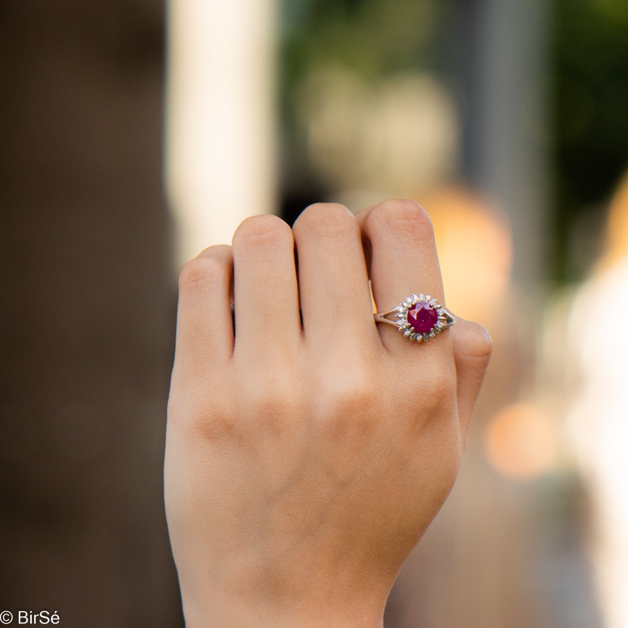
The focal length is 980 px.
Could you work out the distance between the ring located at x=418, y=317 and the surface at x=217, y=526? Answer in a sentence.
I get 72 mm.
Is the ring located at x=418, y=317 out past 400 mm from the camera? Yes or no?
no
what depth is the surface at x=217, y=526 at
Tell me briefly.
Close to 246 mm.
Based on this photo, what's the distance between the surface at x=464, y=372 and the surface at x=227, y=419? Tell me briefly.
Best guess: 67 mm.
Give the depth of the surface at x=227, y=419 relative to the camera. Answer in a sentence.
I'd say 244 mm.
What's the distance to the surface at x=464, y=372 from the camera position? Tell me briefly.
Somewhere near 266 mm.
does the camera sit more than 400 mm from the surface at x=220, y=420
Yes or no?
no
